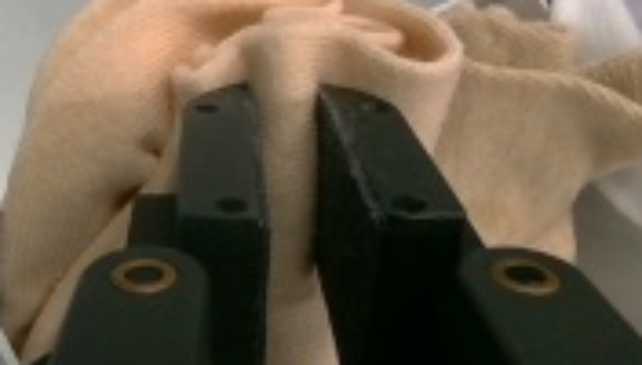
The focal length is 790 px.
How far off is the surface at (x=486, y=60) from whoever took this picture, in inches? 5.4 in
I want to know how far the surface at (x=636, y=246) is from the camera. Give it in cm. 16.7 cm
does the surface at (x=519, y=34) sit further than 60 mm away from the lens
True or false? True
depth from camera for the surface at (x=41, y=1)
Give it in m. 0.169 m
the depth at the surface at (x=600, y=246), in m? 0.172 m
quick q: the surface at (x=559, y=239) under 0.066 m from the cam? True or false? False
